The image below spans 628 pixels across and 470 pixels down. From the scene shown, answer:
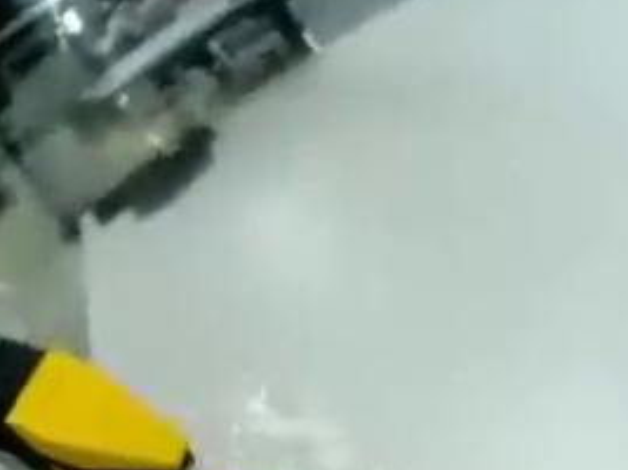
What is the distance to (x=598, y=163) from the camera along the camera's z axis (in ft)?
0.723

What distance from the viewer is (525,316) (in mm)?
176

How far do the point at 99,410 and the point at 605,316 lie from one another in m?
0.170

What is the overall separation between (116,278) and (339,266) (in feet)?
0.702

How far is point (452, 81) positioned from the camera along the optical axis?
38.0 cm

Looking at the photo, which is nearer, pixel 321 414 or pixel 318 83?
pixel 321 414

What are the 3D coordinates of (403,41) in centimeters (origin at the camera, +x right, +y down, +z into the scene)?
(11.1, -22.1, 54.0)

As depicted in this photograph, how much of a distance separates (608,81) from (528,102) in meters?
0.060

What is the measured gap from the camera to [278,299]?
10.12 inches

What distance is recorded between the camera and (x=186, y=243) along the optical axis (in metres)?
0.370

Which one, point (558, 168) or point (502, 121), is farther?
point (502, 121)

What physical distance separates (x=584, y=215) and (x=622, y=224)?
2.0cm

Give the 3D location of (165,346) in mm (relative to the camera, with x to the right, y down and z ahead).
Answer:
(-82, 64, 267)

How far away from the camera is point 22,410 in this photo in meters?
0.115

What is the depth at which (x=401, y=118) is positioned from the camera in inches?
14.44

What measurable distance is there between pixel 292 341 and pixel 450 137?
0.171 metres

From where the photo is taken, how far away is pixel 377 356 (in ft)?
0.640

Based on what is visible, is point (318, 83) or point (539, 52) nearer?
point (539, 52)

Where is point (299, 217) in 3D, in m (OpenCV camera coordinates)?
(-0.009, -0.011, 0.318)

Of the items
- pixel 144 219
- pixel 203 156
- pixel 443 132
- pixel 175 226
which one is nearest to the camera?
pixel 443 132

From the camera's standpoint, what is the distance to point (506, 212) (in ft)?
0.746

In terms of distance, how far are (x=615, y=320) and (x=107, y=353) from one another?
28.0 cm

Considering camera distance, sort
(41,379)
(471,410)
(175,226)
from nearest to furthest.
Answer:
(41,379), (471,410), (175,226)
